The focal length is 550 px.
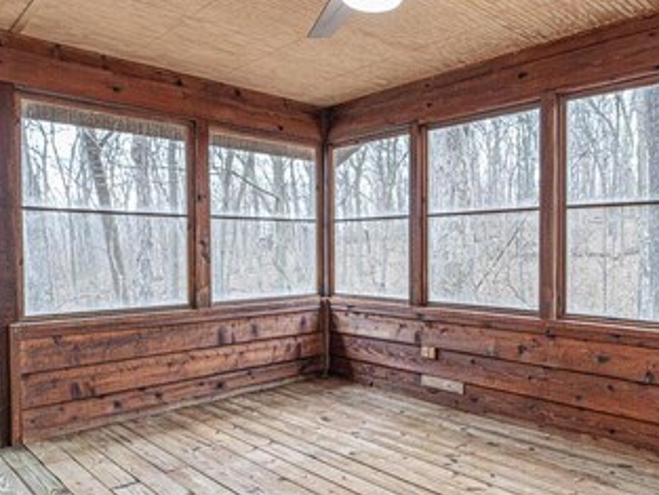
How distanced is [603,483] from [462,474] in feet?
2.46

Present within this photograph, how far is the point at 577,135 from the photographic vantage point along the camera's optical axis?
3490 mm

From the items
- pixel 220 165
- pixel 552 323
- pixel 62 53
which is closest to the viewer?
pixel 552 323

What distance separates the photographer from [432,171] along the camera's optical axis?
4530 millimetres

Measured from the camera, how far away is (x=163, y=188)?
15.1 feet

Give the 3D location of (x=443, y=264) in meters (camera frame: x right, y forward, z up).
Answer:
(0.96, 4.41, -0.14)

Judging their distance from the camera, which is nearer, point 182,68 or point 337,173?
point 182,68

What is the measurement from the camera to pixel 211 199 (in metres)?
4.82

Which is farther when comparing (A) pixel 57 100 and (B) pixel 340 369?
(B) pixel 340 369

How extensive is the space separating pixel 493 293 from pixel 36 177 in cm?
329

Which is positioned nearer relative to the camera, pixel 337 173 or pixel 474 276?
pixel 474 276

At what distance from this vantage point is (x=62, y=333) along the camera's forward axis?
4.06 meters

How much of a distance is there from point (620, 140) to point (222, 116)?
315 cm

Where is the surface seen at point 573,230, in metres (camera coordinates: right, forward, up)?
(1.66, 3.49, 0.11)

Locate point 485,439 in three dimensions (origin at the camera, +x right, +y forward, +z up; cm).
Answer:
(104, 346, -126)

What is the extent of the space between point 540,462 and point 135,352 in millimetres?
2973

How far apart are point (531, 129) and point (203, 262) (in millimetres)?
2804

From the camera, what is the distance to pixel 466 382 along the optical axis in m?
4.05

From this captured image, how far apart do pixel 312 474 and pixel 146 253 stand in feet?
7.52

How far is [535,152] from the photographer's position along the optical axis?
3736 millimetres

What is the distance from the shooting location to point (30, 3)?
3460 millimetres

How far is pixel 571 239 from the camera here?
3.50m

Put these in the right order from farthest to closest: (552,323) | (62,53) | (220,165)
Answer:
(220,165), (62,53), (552,323)
